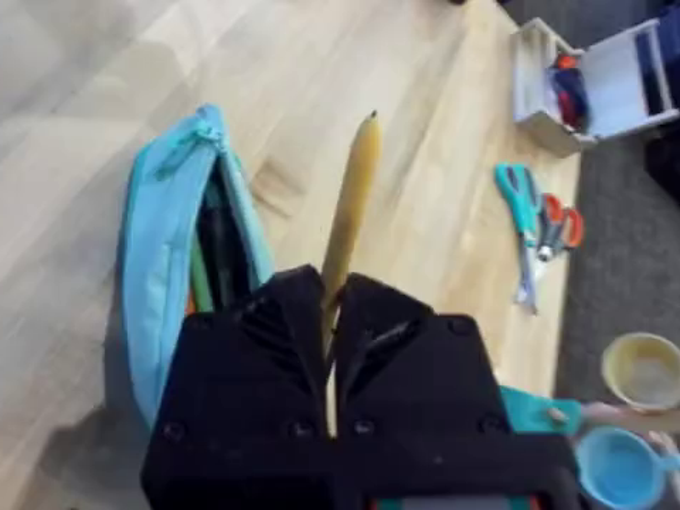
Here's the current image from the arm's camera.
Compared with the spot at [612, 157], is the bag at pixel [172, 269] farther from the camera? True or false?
False.
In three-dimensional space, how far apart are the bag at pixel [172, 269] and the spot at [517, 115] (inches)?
23.8 inches.
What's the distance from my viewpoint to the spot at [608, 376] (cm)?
41.0 centimeters.
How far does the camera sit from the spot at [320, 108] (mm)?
505 millimeters.
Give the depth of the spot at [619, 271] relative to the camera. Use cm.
259.7 centimeters.
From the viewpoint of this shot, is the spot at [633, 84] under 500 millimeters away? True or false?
False.
